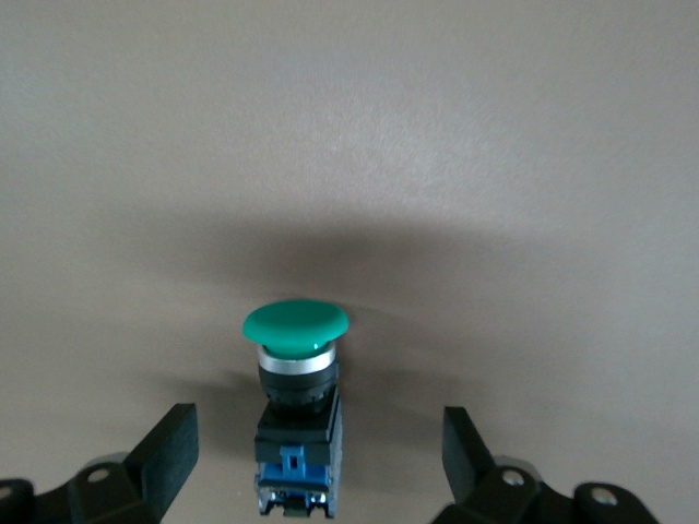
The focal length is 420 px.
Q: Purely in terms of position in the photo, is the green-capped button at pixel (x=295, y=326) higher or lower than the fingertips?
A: Higher.
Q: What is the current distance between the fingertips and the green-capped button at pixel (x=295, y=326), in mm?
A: 42mm.
